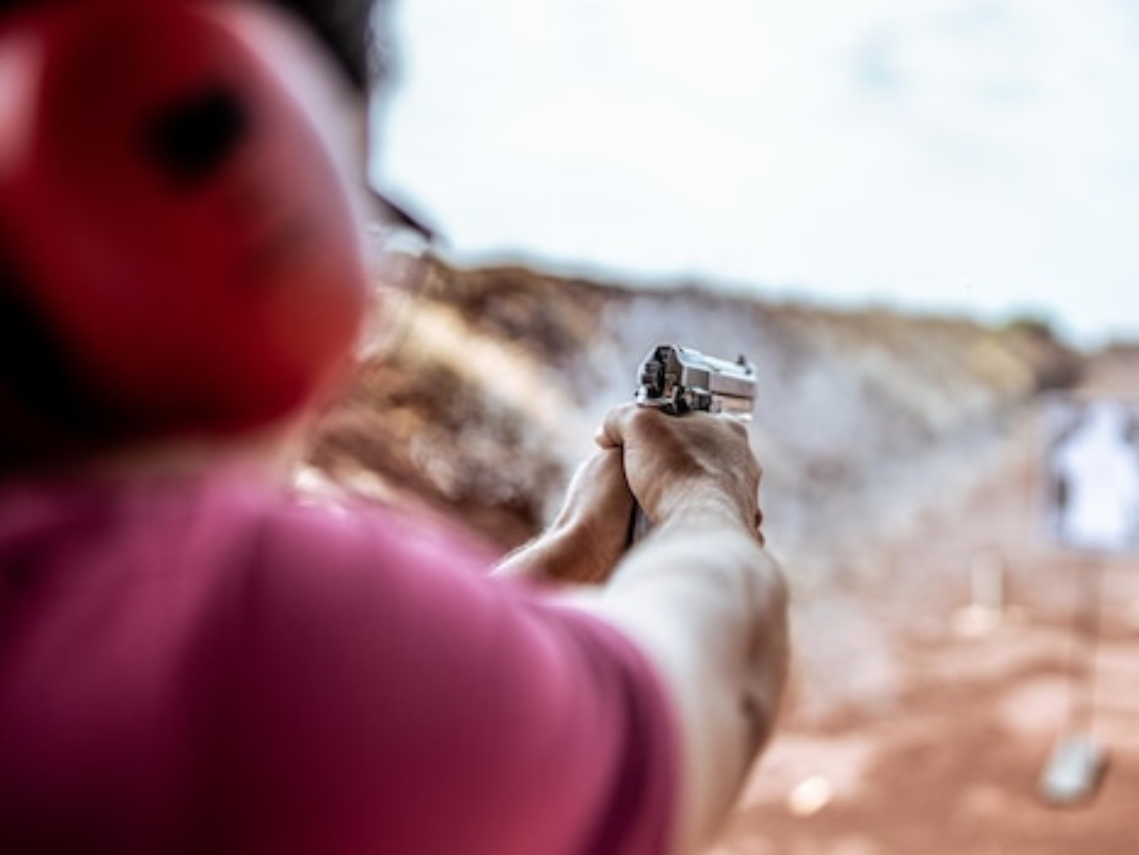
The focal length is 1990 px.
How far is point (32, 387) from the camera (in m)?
0.804
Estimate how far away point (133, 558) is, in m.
0.801
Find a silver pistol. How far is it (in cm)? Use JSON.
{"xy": [690, 394], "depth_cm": 125.3}
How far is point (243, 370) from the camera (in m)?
0.820
